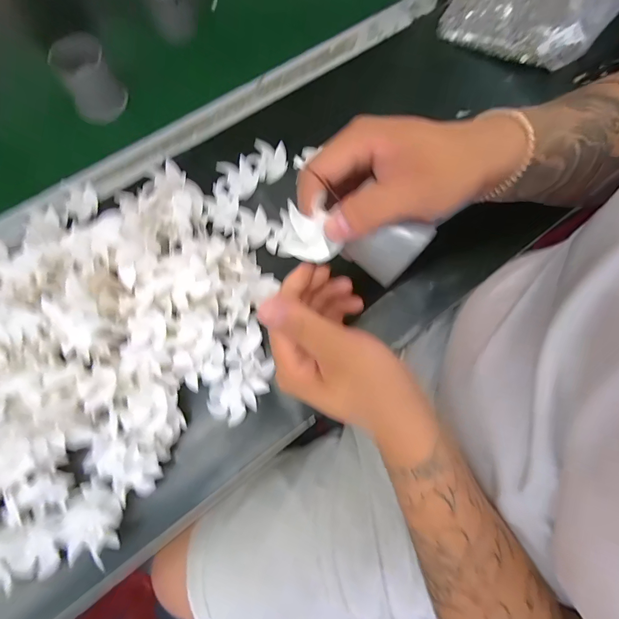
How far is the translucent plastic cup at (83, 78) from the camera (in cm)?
37.4
